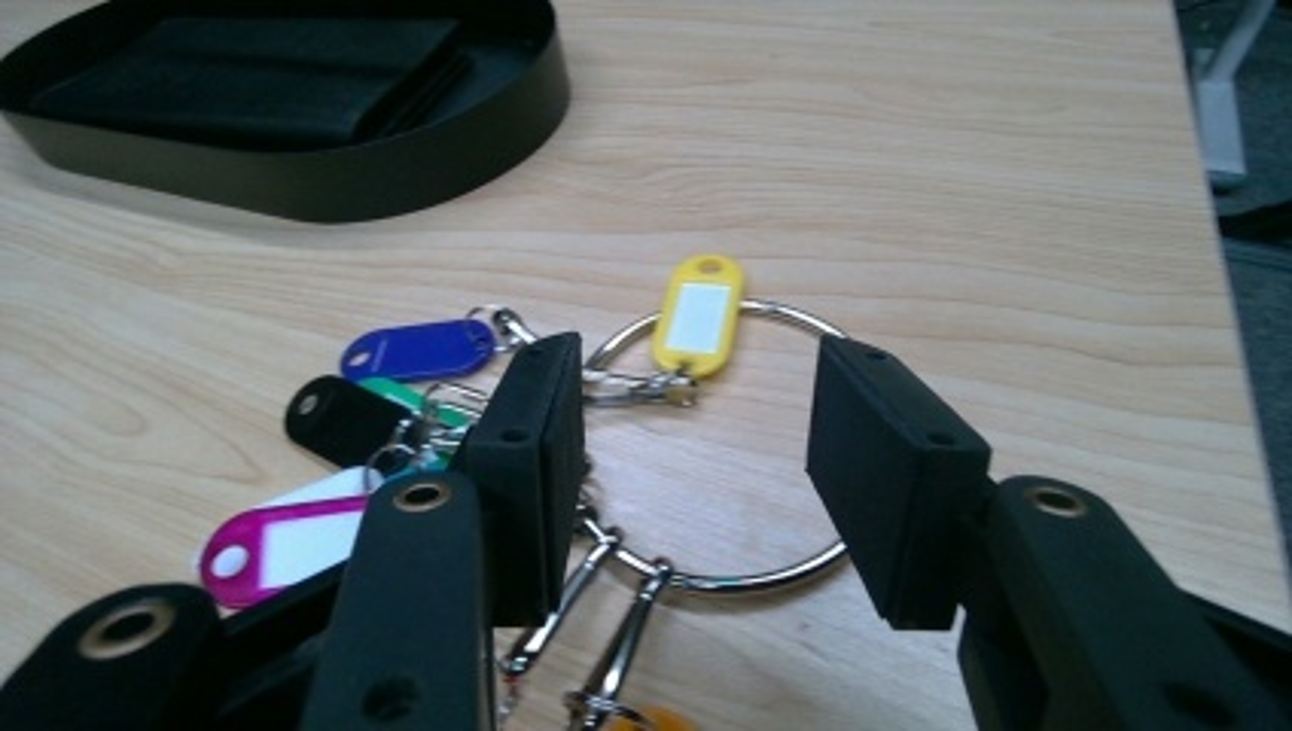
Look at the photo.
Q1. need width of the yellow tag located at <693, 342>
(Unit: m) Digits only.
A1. 0.020

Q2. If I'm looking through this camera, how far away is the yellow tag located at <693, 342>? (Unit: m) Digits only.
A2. 0.179

